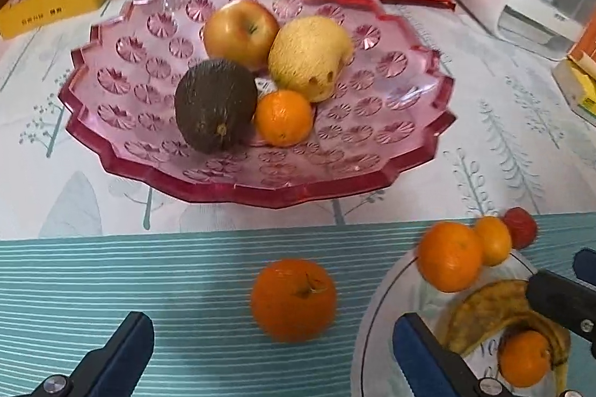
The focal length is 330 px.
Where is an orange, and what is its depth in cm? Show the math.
Position in the image: (293, 296)
Edge pixels: (250, 300), (336, 300)
Apparent size = 336 - 250 = 86 px
Actual size ~ 4.4 cm
Distance from the camera = focal length * actual size / apparent size = 330 * 4.4 / 86 = 16.9 cm
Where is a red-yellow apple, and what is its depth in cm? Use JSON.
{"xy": [239, 32], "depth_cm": 22.4}
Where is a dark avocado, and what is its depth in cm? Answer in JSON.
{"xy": [216, 95], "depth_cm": 18.7}
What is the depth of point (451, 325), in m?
0.171
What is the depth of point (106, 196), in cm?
21.6
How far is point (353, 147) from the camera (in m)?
0.208
